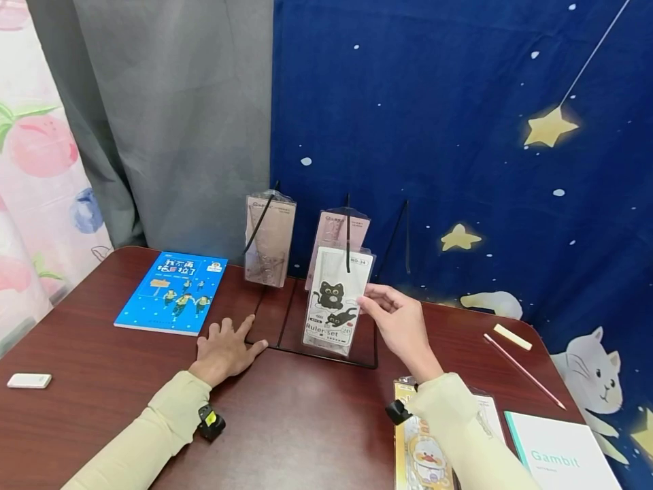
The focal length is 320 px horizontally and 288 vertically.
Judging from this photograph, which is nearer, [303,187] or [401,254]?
[303,187]

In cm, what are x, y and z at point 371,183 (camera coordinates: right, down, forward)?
(7.9, -12.1, 57.7)

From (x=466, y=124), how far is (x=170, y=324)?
0.622 meters

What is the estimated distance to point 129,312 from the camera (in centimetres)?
57.9

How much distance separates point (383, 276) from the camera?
0.718 m

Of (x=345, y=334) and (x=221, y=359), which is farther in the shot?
(x=345, y=334)

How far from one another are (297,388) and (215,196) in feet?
1.374

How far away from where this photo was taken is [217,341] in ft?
1.715

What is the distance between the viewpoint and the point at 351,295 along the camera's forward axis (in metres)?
0.498

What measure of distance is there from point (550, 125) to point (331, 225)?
0.366 meters

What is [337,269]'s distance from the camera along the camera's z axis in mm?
486

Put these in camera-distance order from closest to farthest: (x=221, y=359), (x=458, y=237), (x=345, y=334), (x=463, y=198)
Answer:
(x=221, y=359) → (x=345, y=334) → (x=463, y=198) → (x=458, y=237)

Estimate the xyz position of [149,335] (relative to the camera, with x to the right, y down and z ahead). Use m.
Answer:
(-0.320, 0.183, 0.563)

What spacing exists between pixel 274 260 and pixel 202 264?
0.668 feet

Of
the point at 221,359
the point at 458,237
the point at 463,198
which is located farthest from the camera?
the point at 458,237

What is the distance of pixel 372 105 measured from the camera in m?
0.486

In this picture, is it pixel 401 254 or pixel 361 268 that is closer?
pixel 361 268

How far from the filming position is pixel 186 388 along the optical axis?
16.22 inches

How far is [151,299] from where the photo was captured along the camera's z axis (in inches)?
24.06

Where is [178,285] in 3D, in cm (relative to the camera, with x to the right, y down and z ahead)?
(-30.9, 9.3, 65.3)

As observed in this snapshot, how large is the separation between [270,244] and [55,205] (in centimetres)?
39.6

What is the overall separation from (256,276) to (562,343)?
64.5 centimetres

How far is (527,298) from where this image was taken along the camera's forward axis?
728 mm
